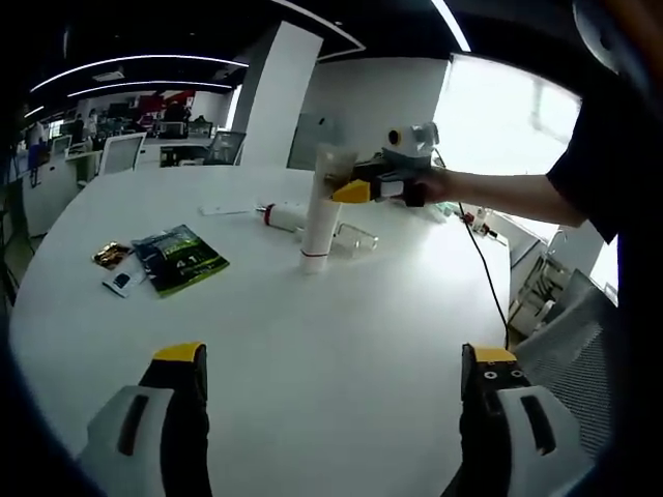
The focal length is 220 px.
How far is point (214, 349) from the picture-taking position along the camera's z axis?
17.0cm

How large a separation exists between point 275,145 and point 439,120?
7.036ft

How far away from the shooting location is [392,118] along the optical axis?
7.940 feet

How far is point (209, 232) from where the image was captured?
1.150 feet

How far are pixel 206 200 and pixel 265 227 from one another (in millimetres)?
203

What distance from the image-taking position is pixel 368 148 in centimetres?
273.7

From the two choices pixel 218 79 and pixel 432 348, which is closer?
pixel 432 348

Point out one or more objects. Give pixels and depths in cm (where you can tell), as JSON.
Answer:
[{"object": "round white table", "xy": [342, 321], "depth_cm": 25.6}, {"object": "green packet", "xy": [182, 255], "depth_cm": 26.7}, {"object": "red band", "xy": [267, 214]}, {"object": "black cable", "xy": [485, 265]}, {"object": "small white card", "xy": [123, 280]}, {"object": "white tube", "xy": [317, 221], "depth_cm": 29.1}]

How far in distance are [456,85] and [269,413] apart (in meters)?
3.026

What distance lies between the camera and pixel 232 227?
0.390 meters

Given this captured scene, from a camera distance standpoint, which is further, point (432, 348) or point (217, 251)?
point (217, 251)

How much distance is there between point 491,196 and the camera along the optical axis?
28.1 cm

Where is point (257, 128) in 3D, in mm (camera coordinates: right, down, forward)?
(-1007, -1529, 2376)

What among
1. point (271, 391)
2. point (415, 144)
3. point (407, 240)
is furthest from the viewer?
point (407, 240)

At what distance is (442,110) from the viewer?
1.978 metres

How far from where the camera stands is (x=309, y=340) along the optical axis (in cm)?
21.8

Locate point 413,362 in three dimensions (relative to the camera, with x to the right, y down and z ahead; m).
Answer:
(0.090, 0.133, 0.218)

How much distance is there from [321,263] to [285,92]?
9.660 feet
